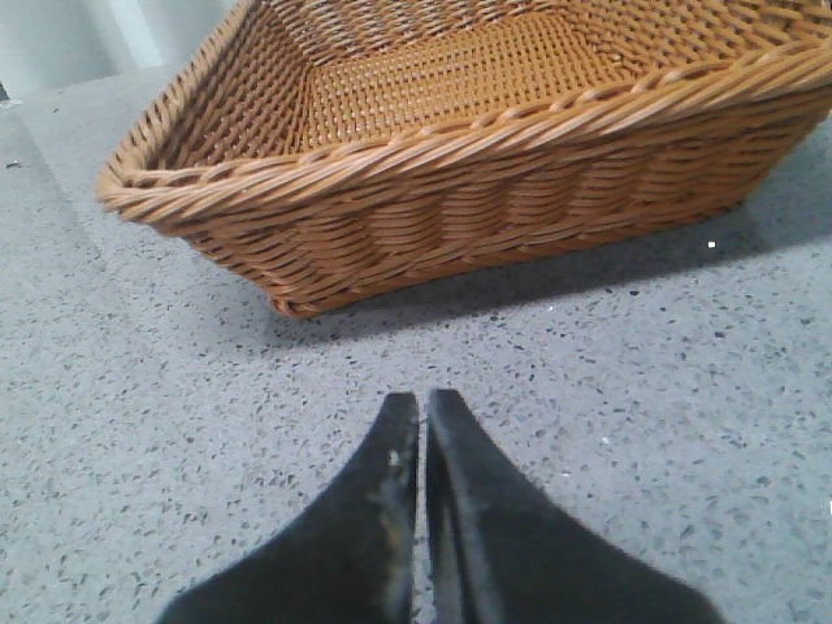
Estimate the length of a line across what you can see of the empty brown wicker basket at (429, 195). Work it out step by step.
Actual span ≈ 20.7 cm
Edges: (109, 159), (780, 159)
Span in the image = 780 - 109 = 671 px
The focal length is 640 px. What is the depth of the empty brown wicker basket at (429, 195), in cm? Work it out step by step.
Depth = focal length · actual span / span in the image = 640 · 20.7 / 671 = 19.7 cm
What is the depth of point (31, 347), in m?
0.242
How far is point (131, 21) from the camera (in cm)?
59.5
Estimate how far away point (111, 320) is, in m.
0.249
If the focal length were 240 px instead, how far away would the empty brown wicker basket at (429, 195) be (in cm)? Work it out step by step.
Depth = focal length · actual span / span in the image = 240 · 20.7 / 671 = 7.4 cm
